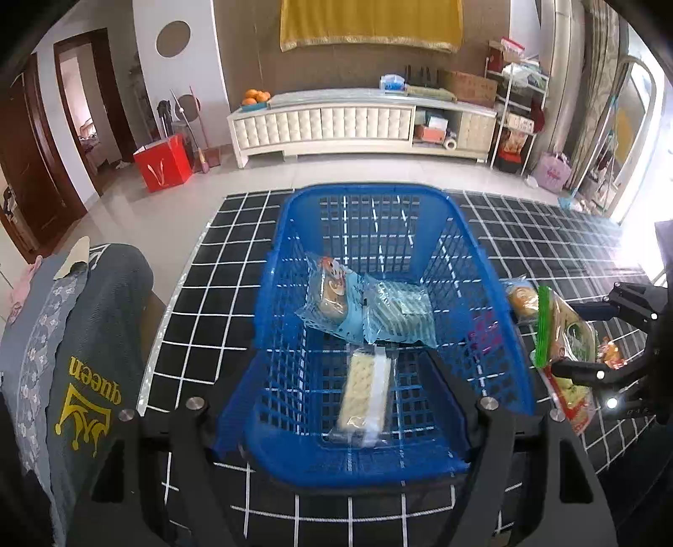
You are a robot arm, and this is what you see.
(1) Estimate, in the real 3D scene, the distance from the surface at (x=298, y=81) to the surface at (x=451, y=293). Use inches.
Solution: 70.6 inches.
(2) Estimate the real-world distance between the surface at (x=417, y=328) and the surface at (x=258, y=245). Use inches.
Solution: 10.5 inches.
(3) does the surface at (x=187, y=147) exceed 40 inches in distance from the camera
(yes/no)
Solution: Yes.
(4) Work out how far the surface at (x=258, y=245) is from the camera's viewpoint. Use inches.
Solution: 15.2 inches.
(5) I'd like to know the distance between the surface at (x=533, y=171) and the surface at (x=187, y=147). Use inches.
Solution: 99.6 inches.
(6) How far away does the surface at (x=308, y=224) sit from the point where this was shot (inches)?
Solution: 10.6 inches.
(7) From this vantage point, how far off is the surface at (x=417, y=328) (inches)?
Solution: 10.1 inches.
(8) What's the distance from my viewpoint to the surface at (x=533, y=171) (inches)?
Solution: 53.3 inches.
